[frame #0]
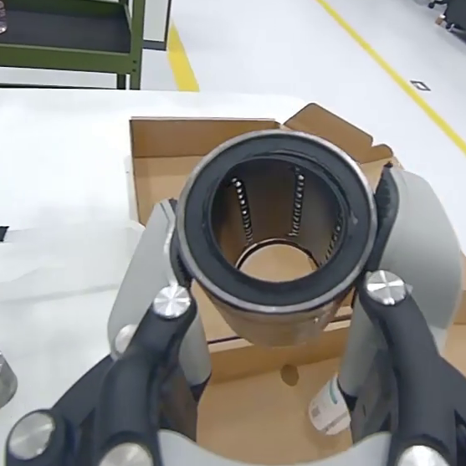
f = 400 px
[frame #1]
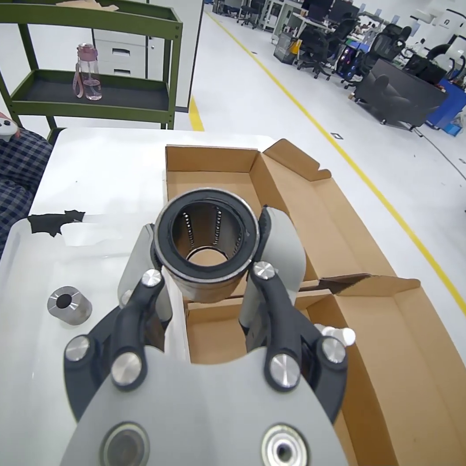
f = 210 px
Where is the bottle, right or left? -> left
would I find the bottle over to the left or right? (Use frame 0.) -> right
